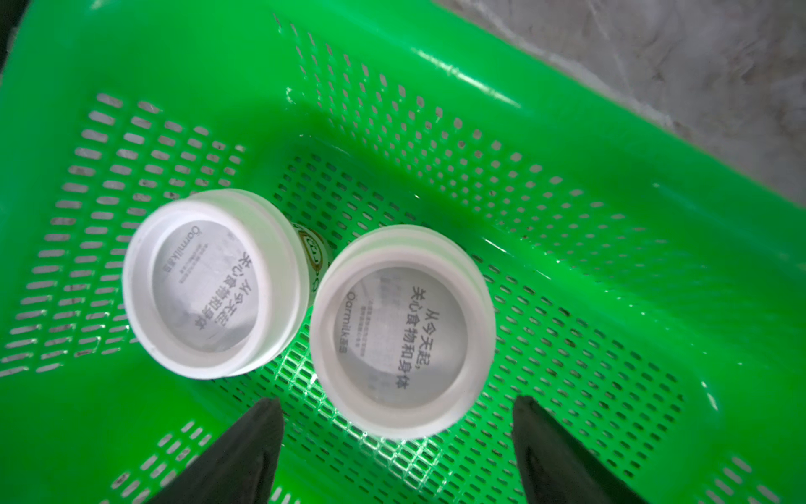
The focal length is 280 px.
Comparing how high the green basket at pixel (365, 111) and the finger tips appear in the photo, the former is higher.
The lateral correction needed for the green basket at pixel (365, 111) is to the left.
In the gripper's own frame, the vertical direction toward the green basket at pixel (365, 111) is up.
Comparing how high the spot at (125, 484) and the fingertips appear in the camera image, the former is lower.
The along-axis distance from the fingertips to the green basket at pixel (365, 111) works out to 3 inches.
